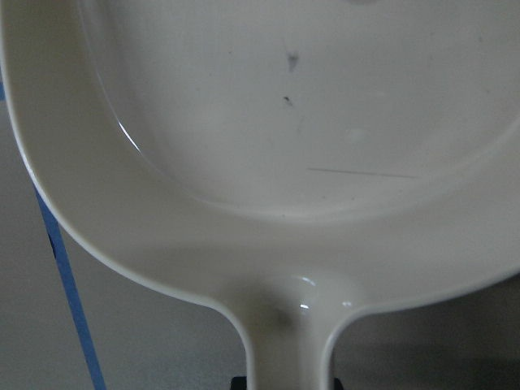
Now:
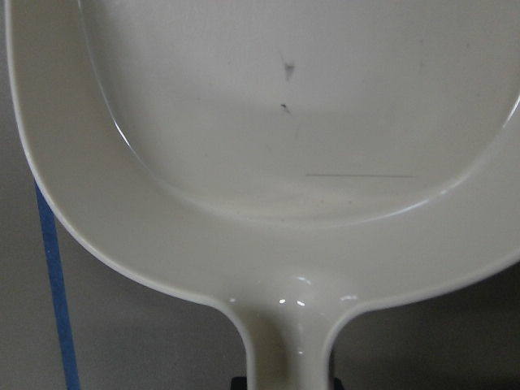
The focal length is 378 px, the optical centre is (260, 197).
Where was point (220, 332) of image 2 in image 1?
out of view
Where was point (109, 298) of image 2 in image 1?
out of view
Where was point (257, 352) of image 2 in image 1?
moved
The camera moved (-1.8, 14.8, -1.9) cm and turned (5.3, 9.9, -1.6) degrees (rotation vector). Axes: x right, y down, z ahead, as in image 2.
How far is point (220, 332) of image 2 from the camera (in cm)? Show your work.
Same point in image 1: out of view, so can't triangulate
Depth ≈ 24.5 cm
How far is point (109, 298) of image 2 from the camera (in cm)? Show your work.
Same point in image 1: out of view, so can't triangulate
Depth ≈ 25.0 cm
